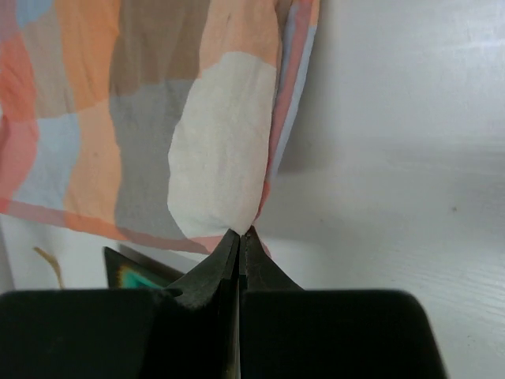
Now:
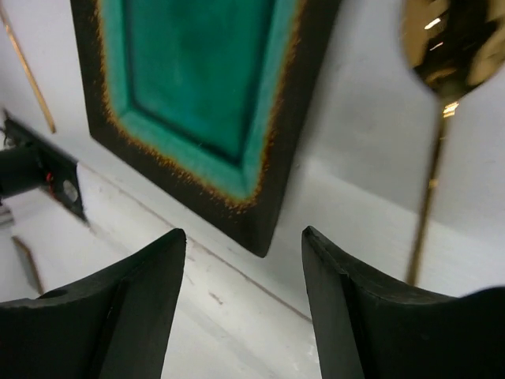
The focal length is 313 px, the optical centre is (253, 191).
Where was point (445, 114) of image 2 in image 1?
out of view
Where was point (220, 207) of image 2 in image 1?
out of view
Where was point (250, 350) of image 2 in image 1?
out of view
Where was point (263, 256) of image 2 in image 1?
out of view
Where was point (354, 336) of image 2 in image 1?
on the gripper
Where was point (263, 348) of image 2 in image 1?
out of view
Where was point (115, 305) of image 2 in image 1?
on the gripper
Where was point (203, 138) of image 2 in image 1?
out of view
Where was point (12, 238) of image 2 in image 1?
out of view
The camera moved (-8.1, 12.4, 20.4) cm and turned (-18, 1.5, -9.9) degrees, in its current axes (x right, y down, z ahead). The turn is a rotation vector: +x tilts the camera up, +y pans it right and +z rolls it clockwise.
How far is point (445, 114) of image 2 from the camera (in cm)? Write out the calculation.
Match in image 1: out of view, so can't triangulate
Estimated depth ~ 13.2 cm
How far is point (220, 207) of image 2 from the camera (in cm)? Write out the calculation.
Match in image 1: out of view, so can't triangulate
Estimated depth ~ 22.0 cm
